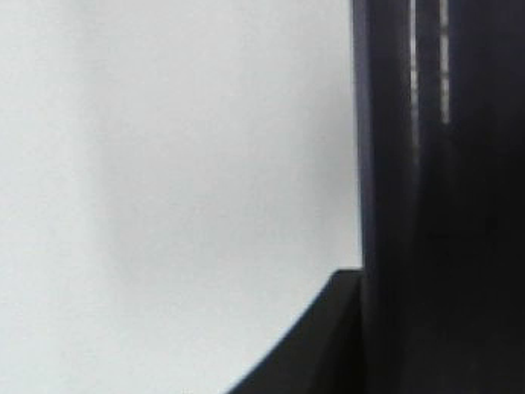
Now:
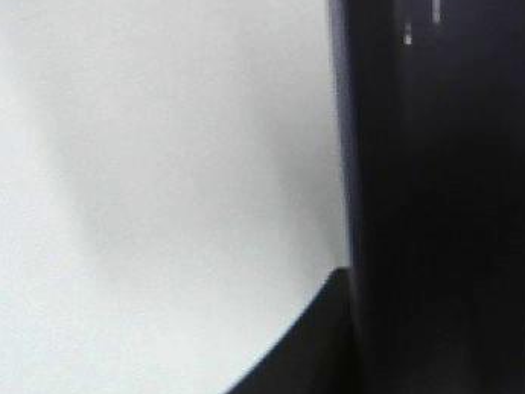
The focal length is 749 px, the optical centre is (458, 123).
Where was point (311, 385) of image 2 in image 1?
on the gripper
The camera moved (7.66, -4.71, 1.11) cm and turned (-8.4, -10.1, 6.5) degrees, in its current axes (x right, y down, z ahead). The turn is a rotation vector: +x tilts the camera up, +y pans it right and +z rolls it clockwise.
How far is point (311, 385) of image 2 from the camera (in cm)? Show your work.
Same point in image 1: it moves with the camera, so can't triangulate
Depth ≈ 8.3 cm
